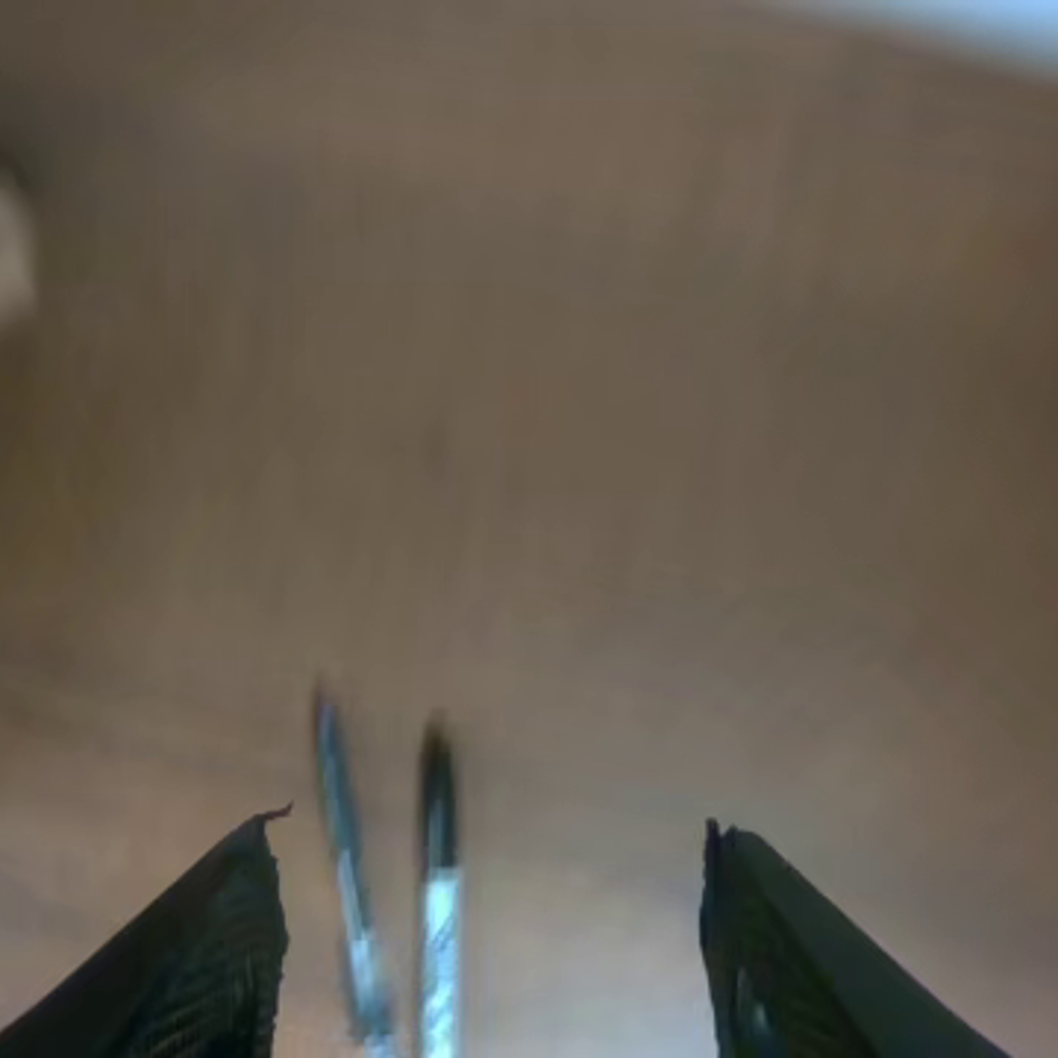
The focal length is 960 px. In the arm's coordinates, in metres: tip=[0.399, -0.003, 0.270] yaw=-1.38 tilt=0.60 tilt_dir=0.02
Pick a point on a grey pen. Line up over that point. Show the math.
Grey pen: at (371, 1012)
Going straight down, the gripper lands at: (415, 733)
Error right in the picture ≈ -0.014 m
Error up in the picture ≈ -0.101 m
Picture right, in the arm's axes = (cos(yaw), sin(yaw)) = (cos(-1.38), sin(-1.38)) = (0.190, -0.982)
Picture up, in the arm's axes = (-sin(yaw), cos(yaw)) = (0.982, 0.190)
Move = error right × picture right + error up × picture up = -0.014 × (0.190, -0.982) + (-0.101) × (0.982, 0.190) = (-0.102, -0.005) m
Target = tip + move = (0.399, -0.003) + (-0.102, -0.005) = (0.297, -0.008) m
Distance to move = √((-0.102)² + (-0.005)²) = 0.102 m
Lined up before the move (within 0.02 m)? 0.102 ≥ 0.02, so no
